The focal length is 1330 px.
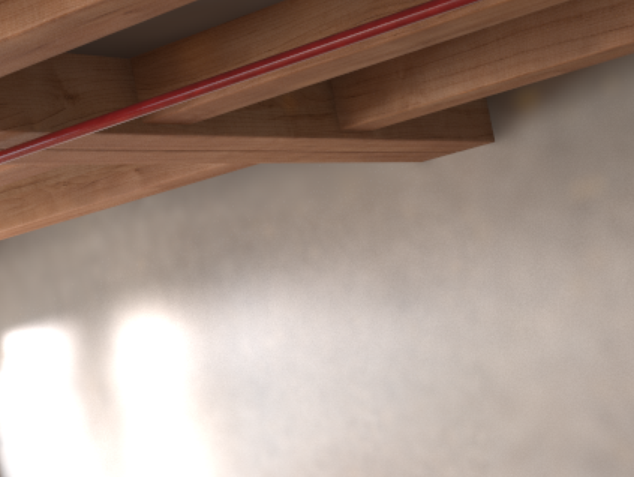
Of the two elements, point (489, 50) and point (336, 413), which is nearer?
point (489, 50)

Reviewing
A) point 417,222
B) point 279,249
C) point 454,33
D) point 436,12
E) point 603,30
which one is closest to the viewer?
point 436,12

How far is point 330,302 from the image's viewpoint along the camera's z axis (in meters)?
8.75

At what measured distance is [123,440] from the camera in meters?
9.82

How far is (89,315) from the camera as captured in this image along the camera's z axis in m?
9.94

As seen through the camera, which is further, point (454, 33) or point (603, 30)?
point (603, 30)

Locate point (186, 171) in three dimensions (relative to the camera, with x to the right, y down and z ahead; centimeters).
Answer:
(-69, -35, 712)

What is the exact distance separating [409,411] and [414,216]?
1.25 meters

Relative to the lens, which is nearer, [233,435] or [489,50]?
[489,50]

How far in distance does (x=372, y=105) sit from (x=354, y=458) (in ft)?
10.1

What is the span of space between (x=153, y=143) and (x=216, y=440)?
163 inches

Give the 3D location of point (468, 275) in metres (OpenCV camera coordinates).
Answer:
(0.93, 0.23, 8.17)

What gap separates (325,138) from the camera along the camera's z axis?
648cm

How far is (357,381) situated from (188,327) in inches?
56.4

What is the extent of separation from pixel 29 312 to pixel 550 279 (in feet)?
14.3

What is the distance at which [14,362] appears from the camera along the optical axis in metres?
10.4

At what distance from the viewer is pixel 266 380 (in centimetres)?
907

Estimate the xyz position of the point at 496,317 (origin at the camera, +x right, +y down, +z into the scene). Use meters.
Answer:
(1.10, 0.48, 8.08)

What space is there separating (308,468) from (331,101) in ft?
10.6

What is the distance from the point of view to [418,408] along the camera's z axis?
8413 mm

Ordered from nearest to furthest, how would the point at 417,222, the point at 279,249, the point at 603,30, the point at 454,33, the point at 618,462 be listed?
the point at 454,33 → the point at 603,30 → the point at 618,462 → the point at 417,222 → the point at 279,249

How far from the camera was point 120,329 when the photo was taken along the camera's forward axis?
9770 mm

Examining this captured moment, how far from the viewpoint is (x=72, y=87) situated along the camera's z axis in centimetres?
507
